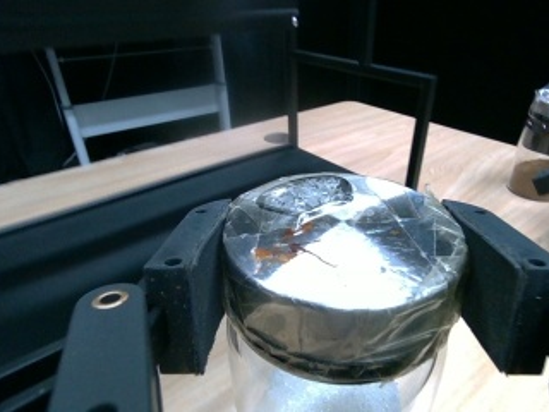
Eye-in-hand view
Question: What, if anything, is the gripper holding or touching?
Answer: It appears to be gripping the shiny silver lid of a clear container.

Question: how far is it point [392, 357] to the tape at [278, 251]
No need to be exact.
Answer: 31 mm

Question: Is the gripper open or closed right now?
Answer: The gripper's jaws are apart, with an object between them.

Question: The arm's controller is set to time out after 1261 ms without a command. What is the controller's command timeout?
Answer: 1261 ms

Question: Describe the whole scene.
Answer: Two black gripper jaws are on either side of a clear container with a shiny silver lid that looks wrapped in clear tape. It is above a light wood surface with a black object and a thin black frame on it, and another container stands at the right edge. The background is dark, with a pale frame with a crossbar at the upper left.

